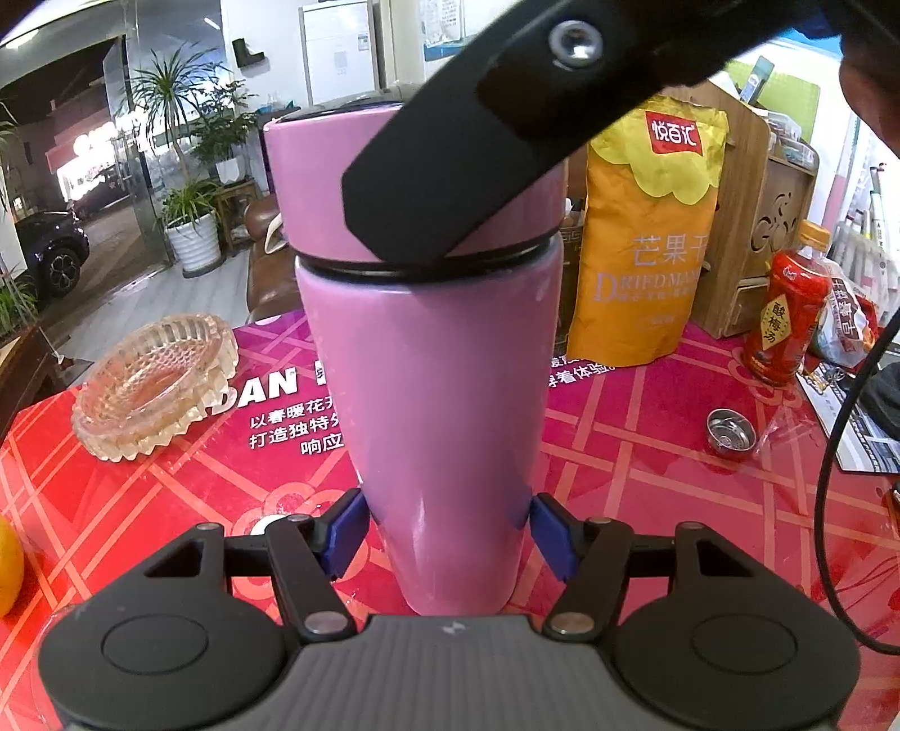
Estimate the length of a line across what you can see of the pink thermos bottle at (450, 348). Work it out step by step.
True span ≈ 4.9 cm
Opposite edges: (327, 377), (555, 324)
Apparent span = √((555 - 327)² + (377 - 324)²) = 234 px
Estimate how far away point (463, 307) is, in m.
0.07
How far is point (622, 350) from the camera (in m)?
0.34
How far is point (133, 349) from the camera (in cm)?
37.0
